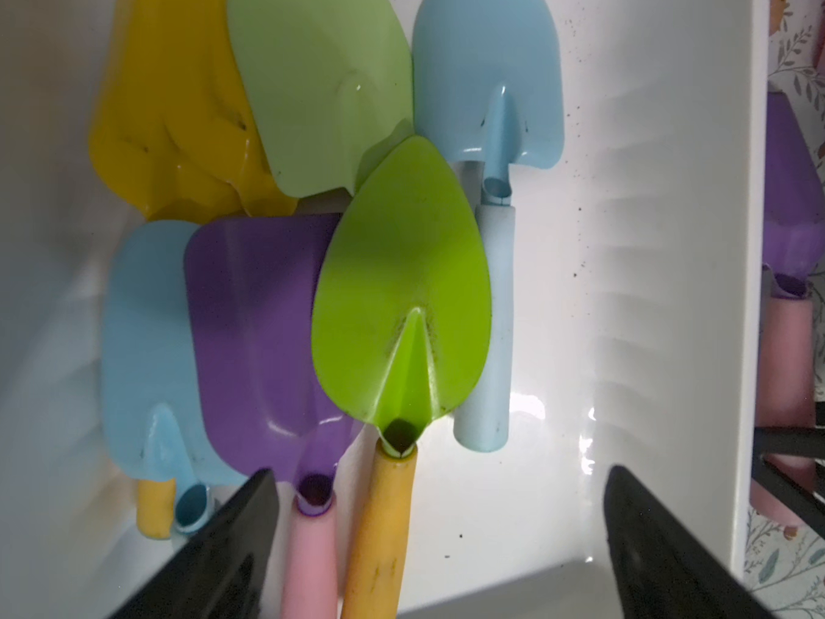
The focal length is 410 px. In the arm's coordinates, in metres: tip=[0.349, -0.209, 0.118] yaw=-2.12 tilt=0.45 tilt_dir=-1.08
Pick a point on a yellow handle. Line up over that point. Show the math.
Yellow handle: at (381, 535)
Spot straight below the gripper: (402, 392)
Gap right in the picture ≈ -0.007 m
Gap up in the picture ≈ -0.056 m
Picture right, in the arm's axes = (cos(yaw), sin(yaw)) = (cos(-2.12), sin(-2.12)) = (-0.522, -0.853)
Picture up, in the arm's axes = (-sin(yaw), cos(yaw)) = (0.853, -0.522)
Move = gap right × picture right + gap up × picture up = -0.007 × (-0.522, -0.853) + (-0.056) × (0.853, -0.522) = (-0.044, 0.035) m
Goal = tip + move = (0.349, -0.209) + (-0.044, 0.035) = (0.305, -0.174) m
Distance to move = √((-0.044)² + 0.035²) = 0.056 m
Lined up before moving (within 0.02 m)? 0.056 ≥ 0.02, so no
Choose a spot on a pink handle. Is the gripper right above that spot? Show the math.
Pink handle: at (311, 566)
Spot straight below the gripper: (402, 392)
Gap right in the picture ≈ -0.033 m
Gap up in the picture ≈ -0.065 m
Picture right, in the arm's axes = (cos(yaw), sin(yaw)) = (cos(-2.12), sin(-2.12)) = (-0.522, -0.853)
Picture up, in the arm's axes = (-sin(yaw), cos(yaw)) = (0.853, -0.522)
Move = gap right × picture right + gap up × picture up = -0.033 × (-0.522, -0.853) + (-0.065) × (0.853, -0.522) = (-0.038, 0.062) m
Goal = tip + move = (0.349, -0.209) + (-0.038, 0.062) = (0.311, -0.147) m
Distance to move = √((-0.038)² + 0.062²) = 0.073 m
Lined up (within 0.02 m)? 0.073 ≥ 0.02, so no
